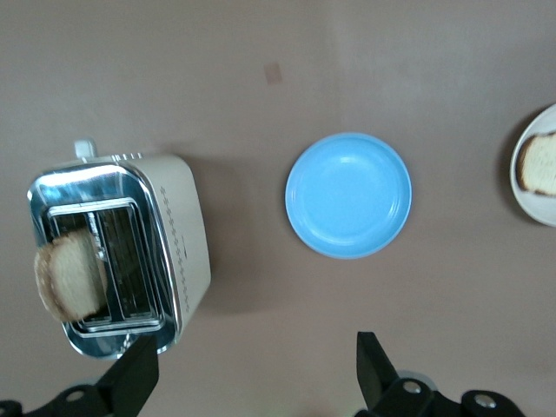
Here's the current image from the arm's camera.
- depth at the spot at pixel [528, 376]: 621 mm
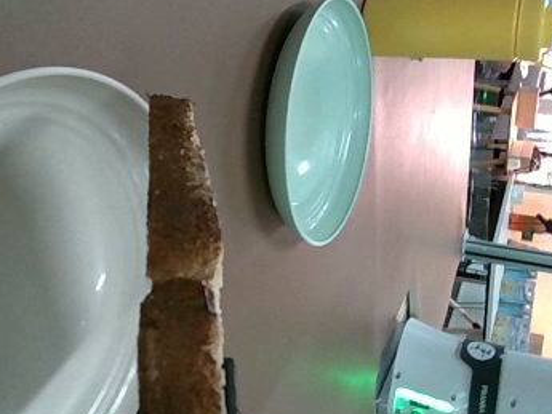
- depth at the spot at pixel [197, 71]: 364 mm
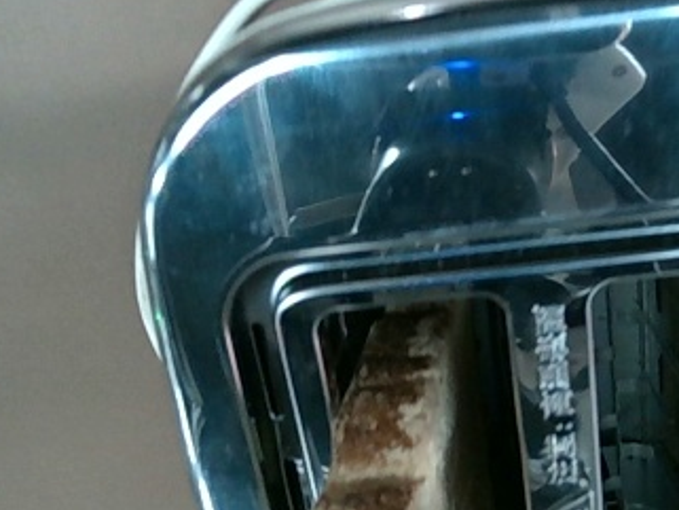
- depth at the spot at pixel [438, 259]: 148 mm
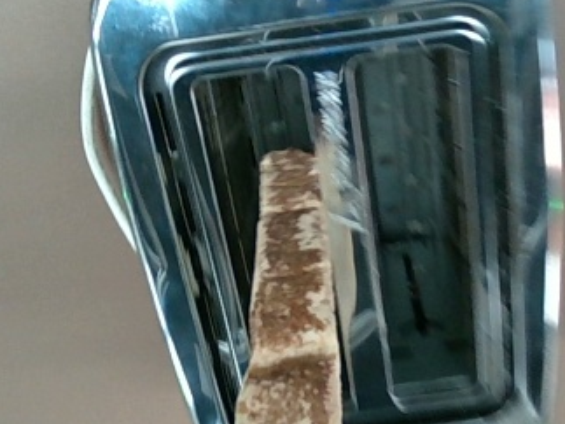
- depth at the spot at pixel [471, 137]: 229 mm
